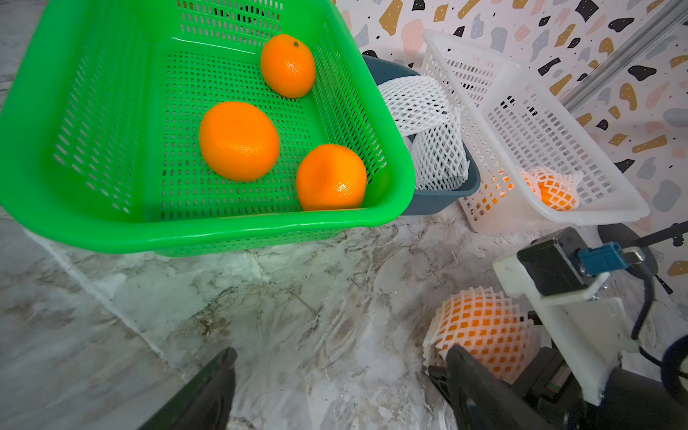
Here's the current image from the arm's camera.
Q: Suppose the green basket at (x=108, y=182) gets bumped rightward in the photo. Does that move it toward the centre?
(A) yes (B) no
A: (A)
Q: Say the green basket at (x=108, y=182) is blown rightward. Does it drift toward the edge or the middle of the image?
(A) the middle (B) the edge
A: (A)
